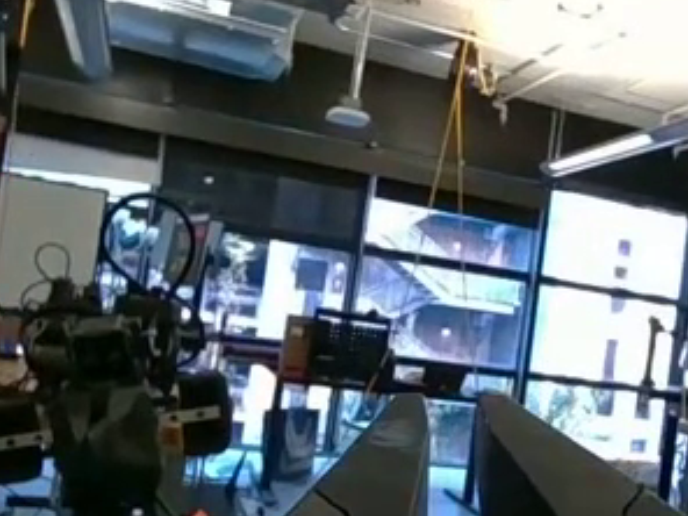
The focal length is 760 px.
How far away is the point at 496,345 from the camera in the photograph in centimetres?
440.3

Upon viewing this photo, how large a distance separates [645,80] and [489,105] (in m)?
0.94

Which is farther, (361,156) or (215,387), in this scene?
(361,156)

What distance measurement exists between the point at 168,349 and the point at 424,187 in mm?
3930

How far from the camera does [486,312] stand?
4428 millimetres

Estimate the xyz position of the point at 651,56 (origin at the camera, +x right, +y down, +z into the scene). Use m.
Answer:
(1.562, -1.015, 3.797)

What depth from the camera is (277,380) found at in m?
3.50

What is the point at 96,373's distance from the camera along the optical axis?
1.943 feet

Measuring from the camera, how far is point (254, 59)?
4.21m

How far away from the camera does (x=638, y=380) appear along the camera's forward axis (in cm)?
441.7

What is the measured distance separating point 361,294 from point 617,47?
6.168 ft

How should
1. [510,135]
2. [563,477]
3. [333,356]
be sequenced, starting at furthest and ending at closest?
[510,135] > [333,356] > [563,477]

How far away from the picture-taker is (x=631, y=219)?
181.19 inches

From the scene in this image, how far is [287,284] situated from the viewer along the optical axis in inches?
166.31

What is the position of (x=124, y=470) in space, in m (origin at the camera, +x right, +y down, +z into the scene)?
(-0.156, 0.152, 0.542)

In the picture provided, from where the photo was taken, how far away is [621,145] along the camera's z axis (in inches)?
175.91

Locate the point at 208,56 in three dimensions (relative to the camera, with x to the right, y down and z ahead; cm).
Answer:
(-72.9, -108.4, 425.9)

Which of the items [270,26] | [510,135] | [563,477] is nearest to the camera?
[563,477]

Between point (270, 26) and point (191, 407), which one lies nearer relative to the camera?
point (191, 407)

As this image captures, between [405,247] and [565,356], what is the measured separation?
3.813ft

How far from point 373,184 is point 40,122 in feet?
5.95

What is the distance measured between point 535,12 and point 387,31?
0.85 metres

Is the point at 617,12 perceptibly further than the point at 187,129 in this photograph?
No
